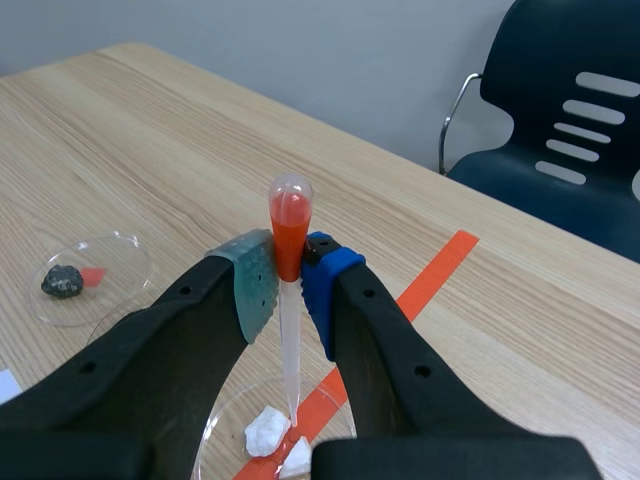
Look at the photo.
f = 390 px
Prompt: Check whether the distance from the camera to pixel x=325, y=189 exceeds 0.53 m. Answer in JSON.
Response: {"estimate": false}

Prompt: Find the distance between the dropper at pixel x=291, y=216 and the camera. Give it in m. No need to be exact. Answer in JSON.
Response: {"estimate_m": 0.10}

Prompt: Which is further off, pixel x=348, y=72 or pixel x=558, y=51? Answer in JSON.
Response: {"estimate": "pixel x=348, y=72"}

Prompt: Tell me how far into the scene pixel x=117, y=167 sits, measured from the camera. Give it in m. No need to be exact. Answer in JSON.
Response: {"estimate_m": 0.42}

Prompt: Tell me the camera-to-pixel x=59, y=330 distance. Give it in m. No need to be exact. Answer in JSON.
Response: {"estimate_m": 0.28}

